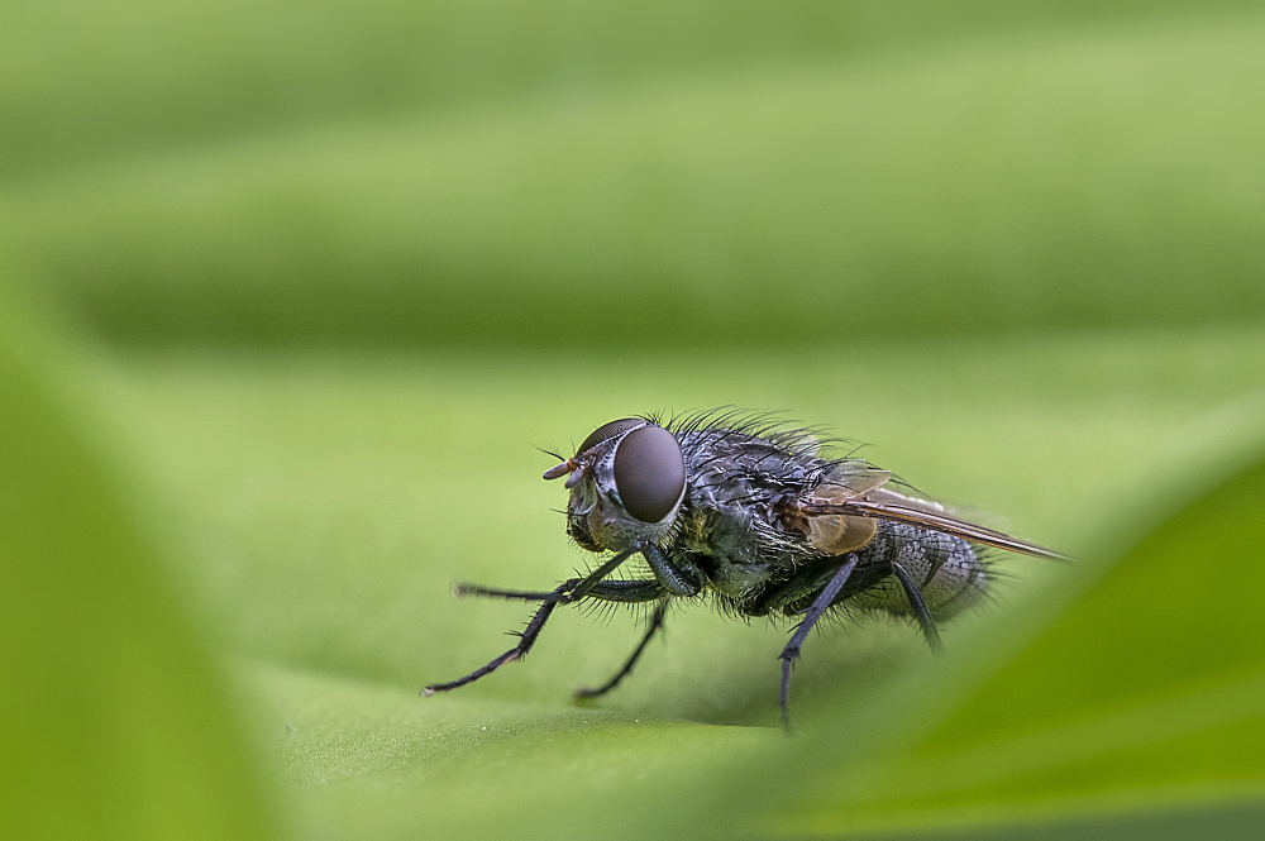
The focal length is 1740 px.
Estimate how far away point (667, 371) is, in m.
0.036
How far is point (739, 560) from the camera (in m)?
0.031
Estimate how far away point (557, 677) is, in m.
0.031
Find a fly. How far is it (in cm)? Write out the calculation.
Position in the image: (752, 534)
Edge pixels: (458, 584), (1065, 559)
Apparent span = √((1065 - 458)² + (584 - 559)²) = 608 px
Real span ≈ 1.1 cm
Depth = focal length · real span / apparent span = 1740 · 1.1 / 608 = 3.1 cm
